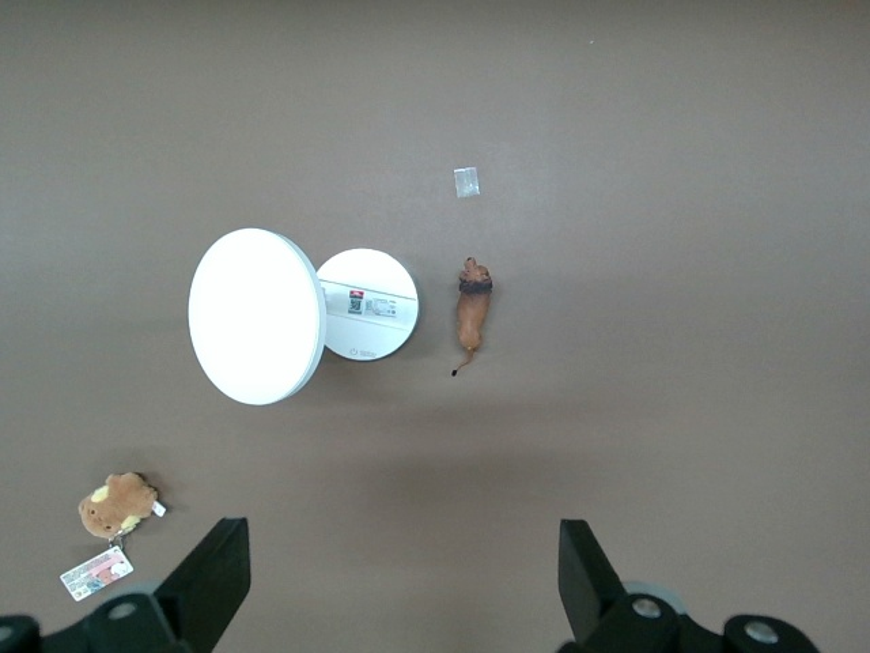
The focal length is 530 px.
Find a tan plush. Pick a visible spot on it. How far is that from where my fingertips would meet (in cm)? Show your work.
Where the fingertips would meet: at (406, 531), depth ≈ 16.4 cm
Tan plush: at (116, 506), depth ≈ 58.1 cm
Forward = object depth − fingertip depth = 58.1 − 16.4 = 41.7 cm
Right of the fingertips ≈ -34.9 cm
Down from the fingertips ≈ 13.1 cm
Distance = √(forward² + right² + down²) = √(41.7² + (-34.9)² + 13.1²) = 55.9 cm
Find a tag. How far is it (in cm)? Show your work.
Pixel: (106, 567)
Edge pixels: (67, 589), (126, 558)
Span in pixels = √((126 − 67)² + (589 − 558)²) = 67 px
Physical span ≈ 7.9 cm
Distance = focal length × physical span ÷ span in pixels = 530 × 7.9 ÷ 67 = 62.5 cm
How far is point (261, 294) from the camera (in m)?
0.340
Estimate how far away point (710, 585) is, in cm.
59.2
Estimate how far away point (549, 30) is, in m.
0.546
